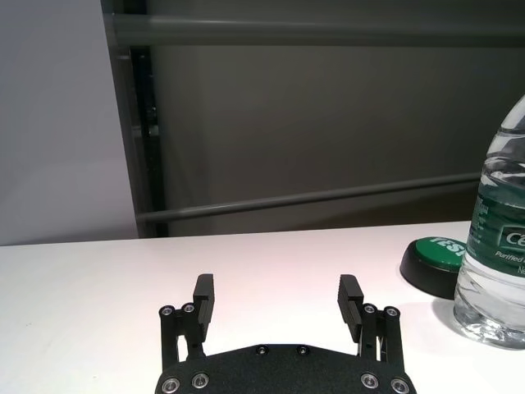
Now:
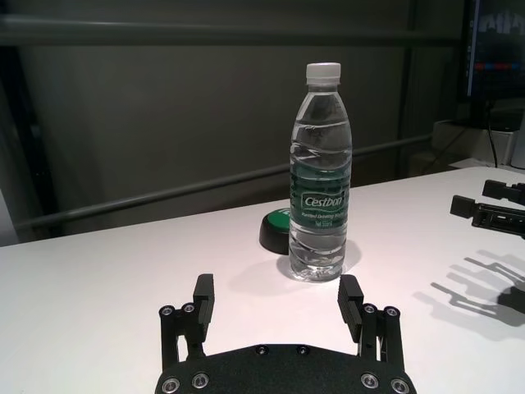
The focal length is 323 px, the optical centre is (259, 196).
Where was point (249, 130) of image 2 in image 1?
[361, 141]
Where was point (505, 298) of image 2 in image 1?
out of view
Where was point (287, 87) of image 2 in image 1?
[409, 96]
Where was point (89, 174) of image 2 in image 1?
[196, 174]
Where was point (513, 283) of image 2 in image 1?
out of view
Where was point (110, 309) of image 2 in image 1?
[235, 333]
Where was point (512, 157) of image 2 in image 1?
out of view
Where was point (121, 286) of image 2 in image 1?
[244, 305]
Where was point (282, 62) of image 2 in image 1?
[406, 69]
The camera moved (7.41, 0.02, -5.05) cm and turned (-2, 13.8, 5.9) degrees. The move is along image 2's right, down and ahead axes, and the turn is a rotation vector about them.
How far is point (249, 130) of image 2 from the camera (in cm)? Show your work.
Match in image 1: (361, 141)
Lens distortion: small
Without the rotation = (361, 141) rotated by (2, -13.8, -5.9) degrees = (274, 126)
Disparity in x = 274 - 249 = 25 px
Pixels from centre = 274 - 259 = 15 px
Depth = (focal length * move right - pixels from centre * move ahead) / disparity = (323 * 7.41 - 15 * (-5.05)) / 25 = (2393.43 - (-75.75)) / 25 = 2469.18 / 25 = 98.8 cm
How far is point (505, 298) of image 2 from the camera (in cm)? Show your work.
Match in image 1: out of view, so can't triangulate
Depth by eye ≈ 31.2 cm
